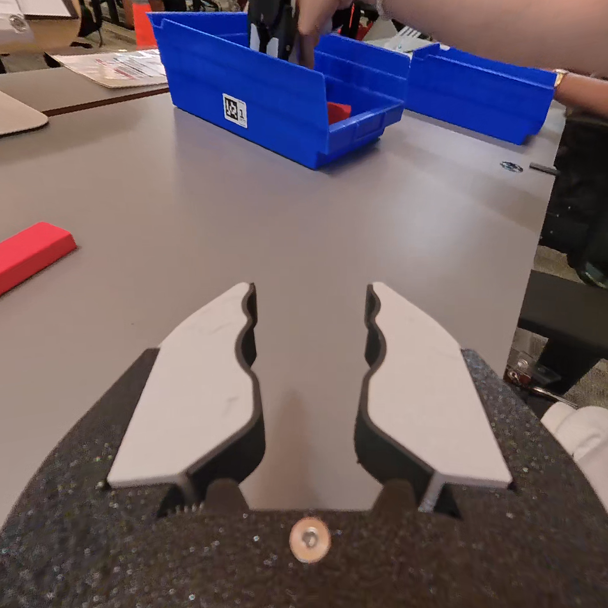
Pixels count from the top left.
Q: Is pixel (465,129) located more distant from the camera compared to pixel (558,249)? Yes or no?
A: no
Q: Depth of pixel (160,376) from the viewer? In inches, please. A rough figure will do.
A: approximately 3 inches
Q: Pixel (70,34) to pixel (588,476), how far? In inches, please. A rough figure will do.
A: approximately 24 inches
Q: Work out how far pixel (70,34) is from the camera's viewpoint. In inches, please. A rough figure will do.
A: approximately 14 inches
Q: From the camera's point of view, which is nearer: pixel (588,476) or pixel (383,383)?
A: pixel (383,383)
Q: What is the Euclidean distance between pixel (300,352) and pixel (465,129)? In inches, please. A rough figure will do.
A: approximately 28 inches
